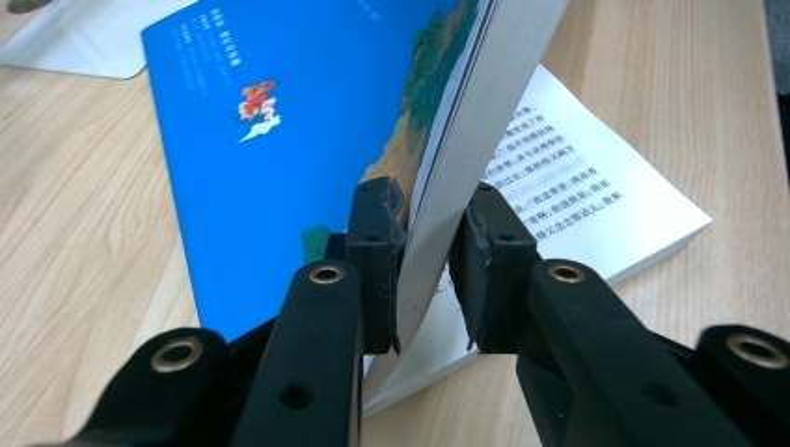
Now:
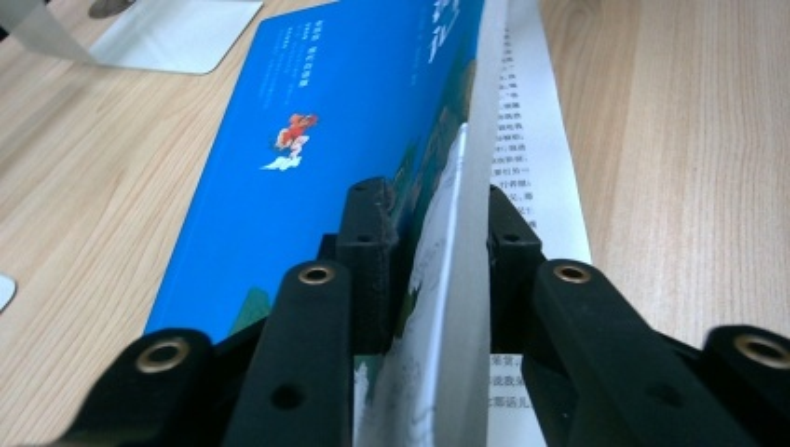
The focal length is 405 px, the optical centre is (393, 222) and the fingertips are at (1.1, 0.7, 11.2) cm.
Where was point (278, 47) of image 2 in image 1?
[181, 43]
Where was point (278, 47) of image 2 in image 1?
[181, 43]
